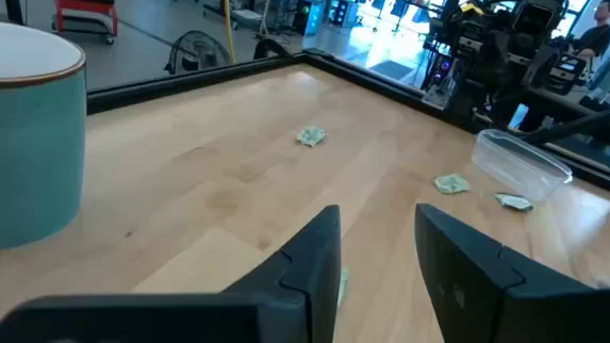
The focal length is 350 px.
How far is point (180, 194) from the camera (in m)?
0.31
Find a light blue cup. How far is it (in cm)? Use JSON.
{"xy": [40, 59], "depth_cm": 19.8}
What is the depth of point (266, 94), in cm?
57.4
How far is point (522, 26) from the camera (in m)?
0.52
